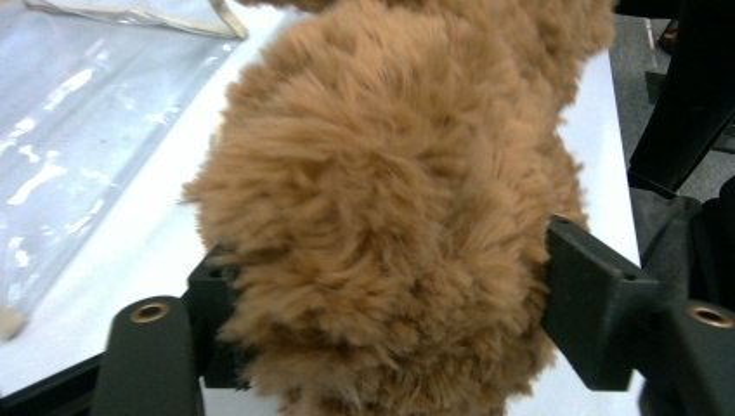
depth at the spot at pixel (x=238, y=286)	7.0 cm
farther one between the spot at pixel (x=156, y=248) and the spot at pixel (x=290, y=290)	The spot at pixel (x=156, y=248)
distance from camera to the spot at pixel (x=425, y=314)	7.2 cm
farther item, the spot at pixel (x=136, y=61) vs the spot at pixel (x=500, y=160)	The spot at pixel (x=136, y=61)
measured distance the spot at pixel (x=500, y=160) to the spot at pixel (x=290, y=290)	5.2 cm
